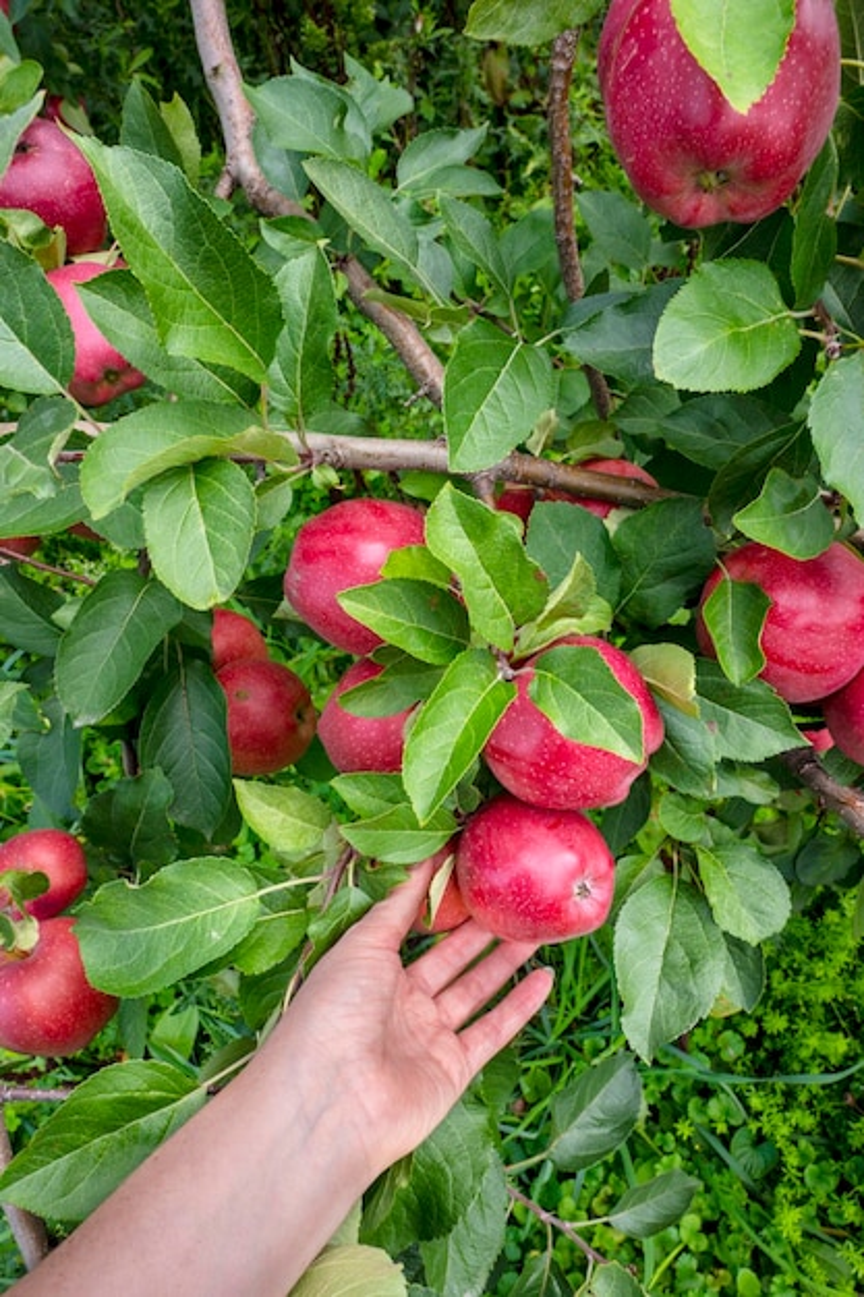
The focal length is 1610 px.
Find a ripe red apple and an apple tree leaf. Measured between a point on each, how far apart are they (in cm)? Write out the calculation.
Ripe red apple: at (560, 755), depth ≈ 64.6 cm
Apple tree leaf: at (187, 262), depth ≈ 59.1 cm
Gap in the image plane ≈ 23.2 cm
Depth gap = 64.6 − 59.1 = 5.5 cm
Straight-line distance = √(gap in the image plane² + depth gap²) = √(23.2² + 5.5²) = 23.8 cm
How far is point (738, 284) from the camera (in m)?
0.606
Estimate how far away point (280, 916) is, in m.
0.704
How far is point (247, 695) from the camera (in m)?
0.887
